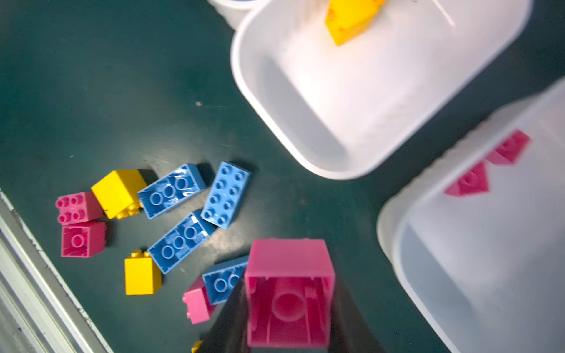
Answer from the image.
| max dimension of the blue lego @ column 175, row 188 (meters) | 0.070 |
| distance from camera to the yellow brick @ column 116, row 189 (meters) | 0.213 |
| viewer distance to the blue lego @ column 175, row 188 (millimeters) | 220 |
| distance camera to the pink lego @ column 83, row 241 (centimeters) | 22.2 |
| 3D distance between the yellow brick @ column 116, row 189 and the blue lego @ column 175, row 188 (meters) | 0.060 |
